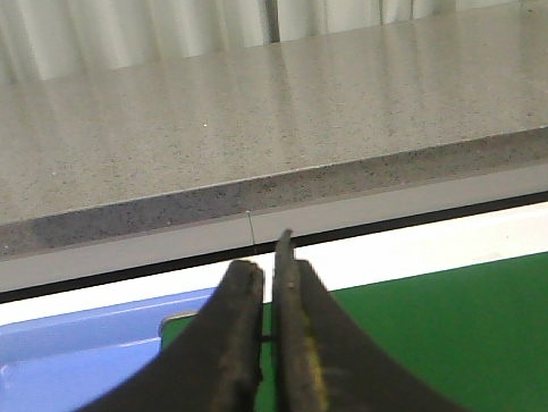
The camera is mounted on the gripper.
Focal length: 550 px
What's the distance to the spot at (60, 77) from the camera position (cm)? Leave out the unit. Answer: 114.9
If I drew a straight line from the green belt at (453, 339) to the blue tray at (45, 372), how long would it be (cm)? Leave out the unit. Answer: 35.4
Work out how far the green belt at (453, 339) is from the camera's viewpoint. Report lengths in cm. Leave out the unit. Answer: 37.8
